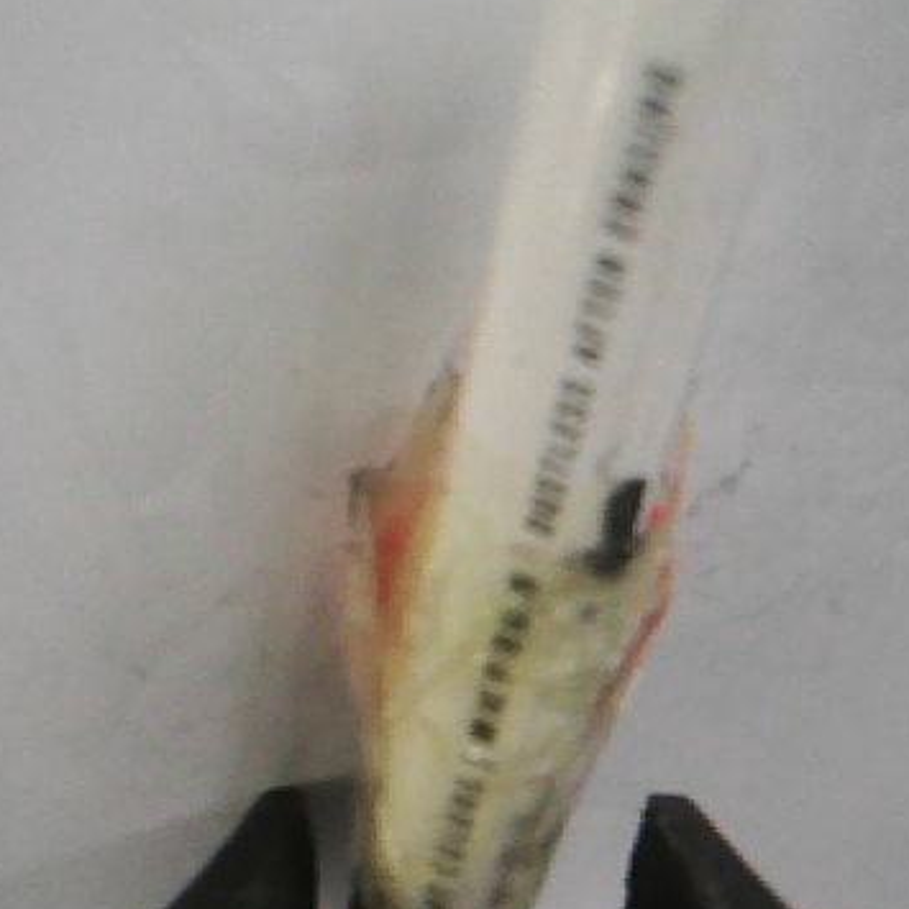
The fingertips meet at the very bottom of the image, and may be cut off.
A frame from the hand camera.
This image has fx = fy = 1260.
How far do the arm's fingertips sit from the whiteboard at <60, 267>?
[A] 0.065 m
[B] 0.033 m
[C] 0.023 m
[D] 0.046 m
[A] 0.065 m
